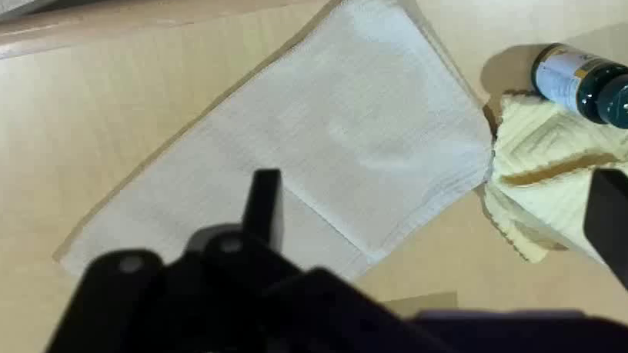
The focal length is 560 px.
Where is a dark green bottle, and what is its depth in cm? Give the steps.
Position in the image: (584, 81)
Edges: (583, 115), (603, 58)
Span in the image = √((603 - 583)² + (115 - 58)²) = 60 px
Real span ≈ 4.6 cm
Distance from the camera = focal length · real span / span in the image = 560 · 4.6 / 60 = 42.9 cm
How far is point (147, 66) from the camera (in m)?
0.45
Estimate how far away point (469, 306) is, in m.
0.60
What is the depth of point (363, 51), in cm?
46.6
